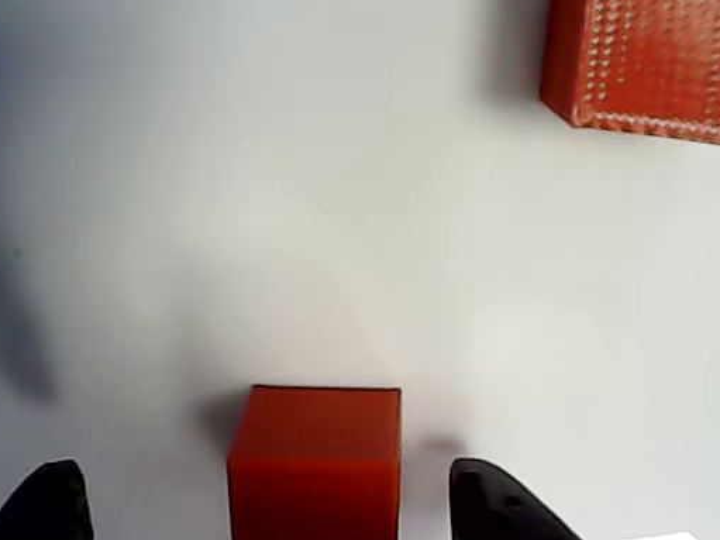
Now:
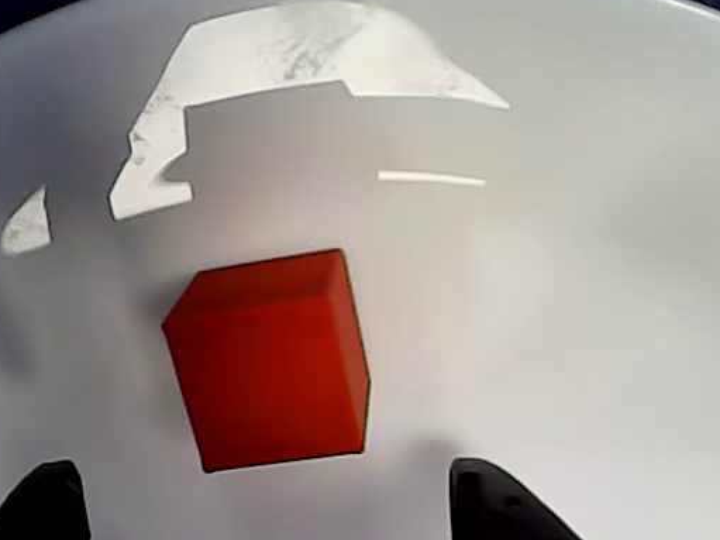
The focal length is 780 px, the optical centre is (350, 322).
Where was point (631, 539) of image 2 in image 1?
out of view
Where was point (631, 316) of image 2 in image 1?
out of view
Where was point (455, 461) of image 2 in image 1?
on the gripper
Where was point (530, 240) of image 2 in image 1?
out of view
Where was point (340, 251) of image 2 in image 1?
moved
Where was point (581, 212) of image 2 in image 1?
out of view
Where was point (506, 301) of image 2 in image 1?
out of view
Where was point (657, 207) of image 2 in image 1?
out of view
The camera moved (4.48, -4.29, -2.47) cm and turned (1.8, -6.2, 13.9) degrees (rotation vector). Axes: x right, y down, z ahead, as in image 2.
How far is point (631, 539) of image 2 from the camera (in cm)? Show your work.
In image 1: out of view, so can't triangulate
Depth ~ 11.3 cm
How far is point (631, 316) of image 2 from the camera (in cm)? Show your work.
In image 1: out of view, so can't triangulate
Depth ~ 10.1 cm
